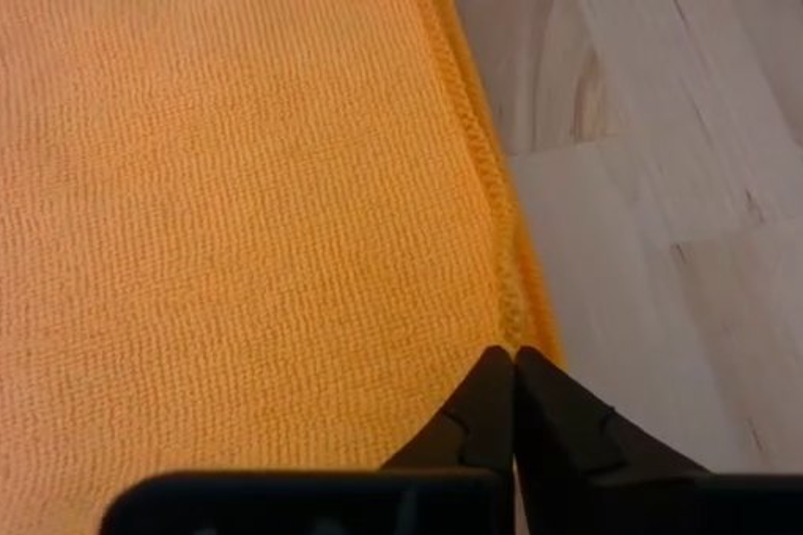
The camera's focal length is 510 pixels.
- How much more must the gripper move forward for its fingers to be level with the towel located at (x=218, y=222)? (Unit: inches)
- roughly 1.2 inches
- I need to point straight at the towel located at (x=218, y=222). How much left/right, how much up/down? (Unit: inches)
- left by 2.9 inches and up by 1.1 inches
